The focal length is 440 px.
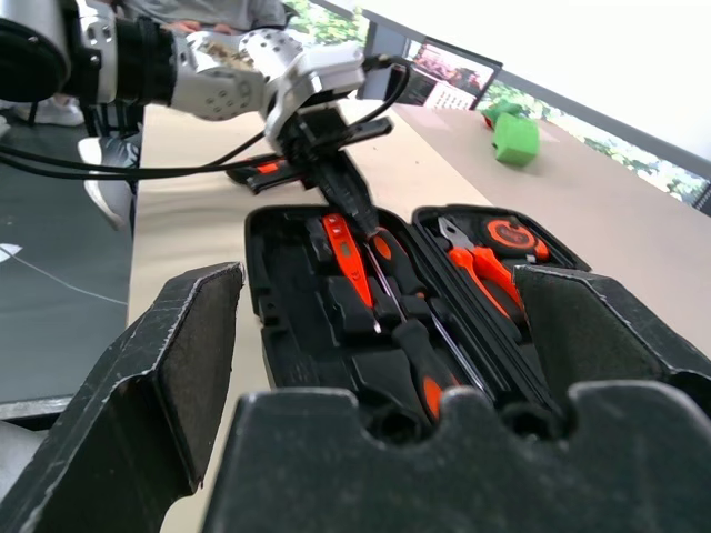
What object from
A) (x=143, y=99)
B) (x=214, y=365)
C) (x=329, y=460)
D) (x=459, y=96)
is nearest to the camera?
(x=329, y=460)

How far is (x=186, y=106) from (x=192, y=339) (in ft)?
1.033

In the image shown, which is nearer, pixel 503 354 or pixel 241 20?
pixel 503 354

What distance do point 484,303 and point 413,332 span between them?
0.212 ft

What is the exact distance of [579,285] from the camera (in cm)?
7.6

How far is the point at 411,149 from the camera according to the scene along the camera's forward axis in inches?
24.23

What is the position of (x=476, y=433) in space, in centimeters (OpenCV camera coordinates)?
(1.3, 1.7, 4.4)

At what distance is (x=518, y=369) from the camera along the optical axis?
0.272 m

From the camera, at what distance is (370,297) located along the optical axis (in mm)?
309

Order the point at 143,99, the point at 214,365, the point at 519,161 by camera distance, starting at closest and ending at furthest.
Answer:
the point at 214,365 < the point at 143,99 < the point at 519,161

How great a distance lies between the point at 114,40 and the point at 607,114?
2.849ft

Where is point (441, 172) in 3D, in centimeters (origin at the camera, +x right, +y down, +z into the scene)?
(11.9, -12.0, 56.8)

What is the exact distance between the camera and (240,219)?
383 mm

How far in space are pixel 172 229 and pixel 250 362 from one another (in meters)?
0.150

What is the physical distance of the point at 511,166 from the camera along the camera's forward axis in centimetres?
64.7

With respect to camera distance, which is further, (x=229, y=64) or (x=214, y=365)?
(x=229, y=64)

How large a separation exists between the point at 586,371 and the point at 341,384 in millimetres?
189

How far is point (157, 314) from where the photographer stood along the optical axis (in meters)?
0.067

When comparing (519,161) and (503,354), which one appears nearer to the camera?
(503,354)

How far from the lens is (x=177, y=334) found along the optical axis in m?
0.063

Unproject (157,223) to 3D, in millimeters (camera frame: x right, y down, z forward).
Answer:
(-156, -34, 355)

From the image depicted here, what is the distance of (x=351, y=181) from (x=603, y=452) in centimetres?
33.0

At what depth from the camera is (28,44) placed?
0.821 feet
